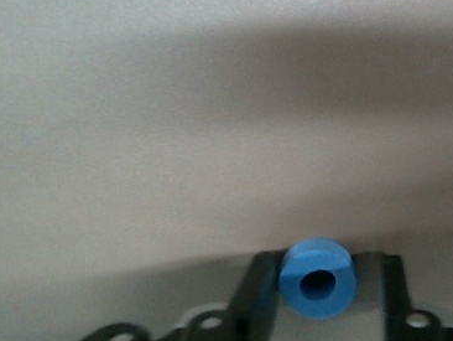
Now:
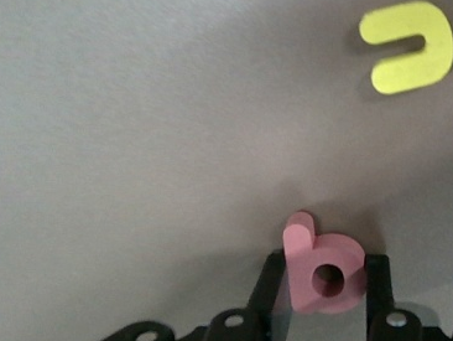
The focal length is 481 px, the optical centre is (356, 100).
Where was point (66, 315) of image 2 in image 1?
out of view
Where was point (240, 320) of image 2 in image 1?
on the gripper
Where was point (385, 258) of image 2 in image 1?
on the gripper
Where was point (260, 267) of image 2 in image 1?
on the gripper
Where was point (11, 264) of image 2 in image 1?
out of view
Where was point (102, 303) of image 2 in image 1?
out of view
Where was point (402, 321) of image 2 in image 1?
on the gripper
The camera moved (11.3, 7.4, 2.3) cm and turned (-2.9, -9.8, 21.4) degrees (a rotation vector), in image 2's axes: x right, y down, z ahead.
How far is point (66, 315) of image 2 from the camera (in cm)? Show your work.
Same point in image 1: out of view, so can't triangulate
Depth by eye ≈ 16.6 cm
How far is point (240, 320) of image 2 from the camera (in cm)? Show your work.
Same point in image 1: it moves with the camera, so can't triangulate
Depth by eye ≈ 11.7 cm
